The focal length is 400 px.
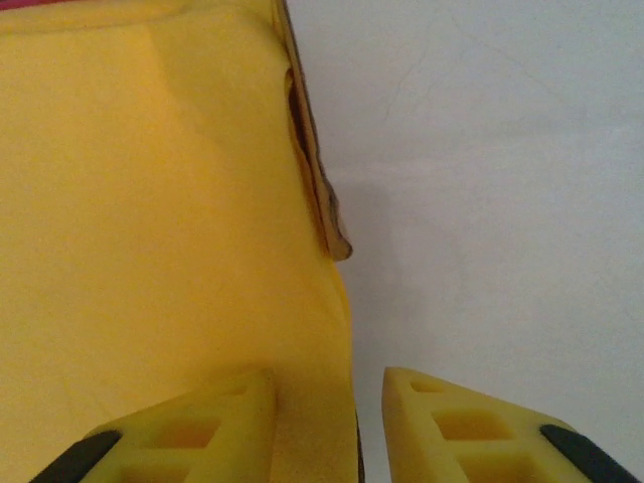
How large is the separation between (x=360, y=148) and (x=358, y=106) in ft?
0.040

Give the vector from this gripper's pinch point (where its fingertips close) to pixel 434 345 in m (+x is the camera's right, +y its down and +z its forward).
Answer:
(0.032, -0.004, 0.024)

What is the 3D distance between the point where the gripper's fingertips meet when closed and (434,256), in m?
0.049

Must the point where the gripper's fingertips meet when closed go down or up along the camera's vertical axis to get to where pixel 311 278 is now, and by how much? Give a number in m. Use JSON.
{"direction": "up", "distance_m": 0.027}

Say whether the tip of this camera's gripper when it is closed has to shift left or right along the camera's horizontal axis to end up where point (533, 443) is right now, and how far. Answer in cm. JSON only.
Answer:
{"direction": "right", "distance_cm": 3.0}

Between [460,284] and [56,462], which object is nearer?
[56,462]

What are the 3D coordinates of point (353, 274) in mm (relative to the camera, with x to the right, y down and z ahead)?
(9, 10, 118)

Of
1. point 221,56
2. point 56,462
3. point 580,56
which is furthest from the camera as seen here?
point 580,56

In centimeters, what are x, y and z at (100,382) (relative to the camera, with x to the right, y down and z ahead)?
(-5.3, 3.4, 9.4)

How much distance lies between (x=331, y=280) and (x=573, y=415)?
92 mm

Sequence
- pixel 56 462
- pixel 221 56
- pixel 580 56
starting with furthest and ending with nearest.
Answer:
pixel 580 56 → pixel 221 56 → pixel 56 462

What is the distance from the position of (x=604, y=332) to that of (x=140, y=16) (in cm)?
14.7

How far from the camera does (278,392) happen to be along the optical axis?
90 millimetres

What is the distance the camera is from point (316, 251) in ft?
0.269

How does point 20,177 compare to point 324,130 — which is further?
point 324,130

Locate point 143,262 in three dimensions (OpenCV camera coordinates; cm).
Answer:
(-4.1, 0.5, 9.0)

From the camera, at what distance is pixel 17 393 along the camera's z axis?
9.5cm

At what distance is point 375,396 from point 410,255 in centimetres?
4.4

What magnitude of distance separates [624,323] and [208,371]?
0.387 feet

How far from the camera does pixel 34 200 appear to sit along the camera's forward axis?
91 mm

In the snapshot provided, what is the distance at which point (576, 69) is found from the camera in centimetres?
11.2

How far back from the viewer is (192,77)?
0.081 meters

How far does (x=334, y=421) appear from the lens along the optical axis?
8.9cm

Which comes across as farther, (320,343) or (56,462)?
(320,343)

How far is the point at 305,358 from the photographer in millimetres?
88

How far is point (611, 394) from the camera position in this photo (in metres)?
0.117

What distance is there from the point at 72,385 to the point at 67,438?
0.013 meters
